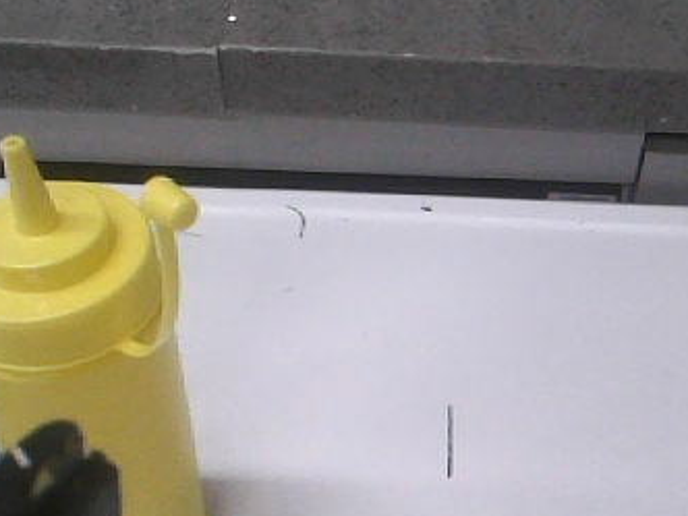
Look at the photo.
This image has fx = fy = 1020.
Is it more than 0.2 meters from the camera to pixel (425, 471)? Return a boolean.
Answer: True
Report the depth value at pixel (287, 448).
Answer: 0.444 meters.
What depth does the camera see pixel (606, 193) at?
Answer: 0.563 meters.
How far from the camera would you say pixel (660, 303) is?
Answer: 0.503 meters.
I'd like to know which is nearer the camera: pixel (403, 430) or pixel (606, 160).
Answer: Pixel (403, 430).
